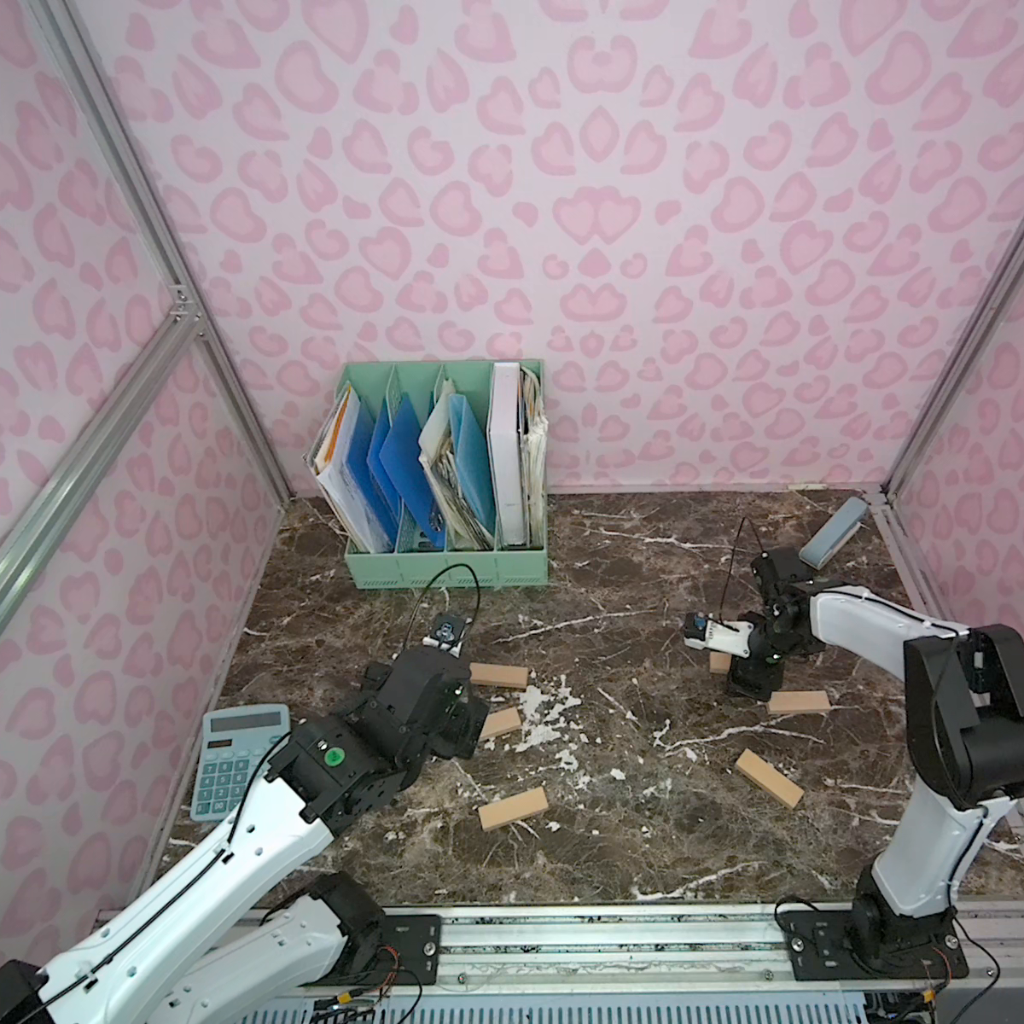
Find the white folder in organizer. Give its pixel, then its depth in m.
(506, 447), 0.961 m
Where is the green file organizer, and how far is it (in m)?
(426, 474), 0.972 m
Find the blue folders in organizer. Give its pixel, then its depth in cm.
(392, 472), 100.8 cm
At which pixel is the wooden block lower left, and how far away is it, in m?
(532, 803), 0.858 m
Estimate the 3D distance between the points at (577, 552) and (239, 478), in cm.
61.4
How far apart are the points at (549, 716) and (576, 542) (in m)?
0.34
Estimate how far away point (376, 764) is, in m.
0.51
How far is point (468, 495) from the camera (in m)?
0.98
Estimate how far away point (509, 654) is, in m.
1.01
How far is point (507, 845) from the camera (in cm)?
83.0
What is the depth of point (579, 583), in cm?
109.8
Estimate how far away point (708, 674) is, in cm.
98.5
